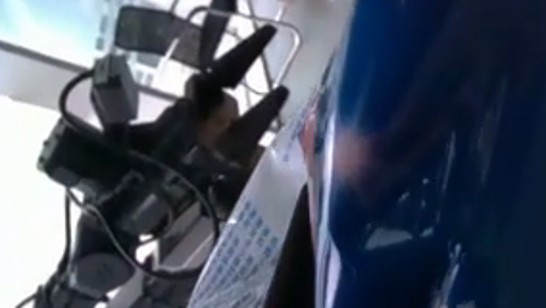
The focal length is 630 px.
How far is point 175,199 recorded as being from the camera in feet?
1.833

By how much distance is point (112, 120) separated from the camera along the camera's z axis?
530 millimetres

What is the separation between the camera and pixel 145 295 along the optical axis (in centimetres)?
61.1

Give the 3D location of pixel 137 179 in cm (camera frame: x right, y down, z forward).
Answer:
(-11.5, 2.4, 55.1)

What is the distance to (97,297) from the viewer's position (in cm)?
60.5

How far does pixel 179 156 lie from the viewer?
54.6 centimetres

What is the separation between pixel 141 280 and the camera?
0.600m

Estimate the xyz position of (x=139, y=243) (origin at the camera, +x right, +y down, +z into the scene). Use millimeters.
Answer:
(-119, 82, 572)

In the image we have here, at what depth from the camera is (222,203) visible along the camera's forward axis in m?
0.563

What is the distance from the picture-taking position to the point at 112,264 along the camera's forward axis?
1.915 feet

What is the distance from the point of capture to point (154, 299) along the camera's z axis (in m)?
0.613
